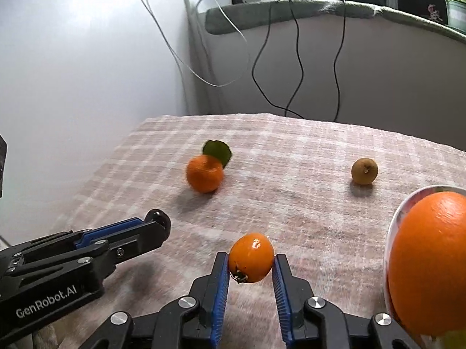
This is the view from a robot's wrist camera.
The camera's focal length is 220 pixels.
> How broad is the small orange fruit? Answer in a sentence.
A gripper closing on the small orange fruit needs an opening of about 0.9 inches.
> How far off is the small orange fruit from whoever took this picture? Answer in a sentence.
The small orange fruit sits 4.3 inches from the camera.
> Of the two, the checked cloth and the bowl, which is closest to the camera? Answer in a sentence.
The nearer to the camera, of the checked cloth and the bowl, is the bowl.
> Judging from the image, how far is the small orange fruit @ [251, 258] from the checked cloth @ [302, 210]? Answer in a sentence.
From the small orange fruit to the checked cloth it is 3.8 inches.
